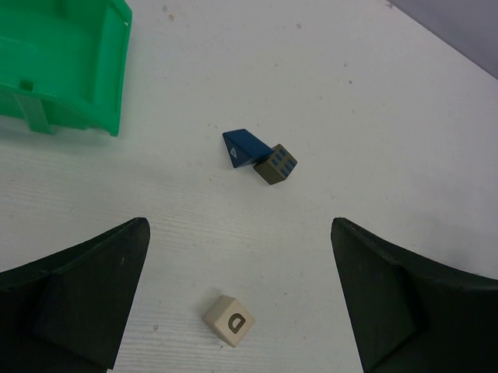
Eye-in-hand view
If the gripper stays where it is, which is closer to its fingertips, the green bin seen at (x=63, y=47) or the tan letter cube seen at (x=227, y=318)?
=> The tan letter cube.
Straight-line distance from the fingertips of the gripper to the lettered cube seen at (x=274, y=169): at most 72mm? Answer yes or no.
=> No.
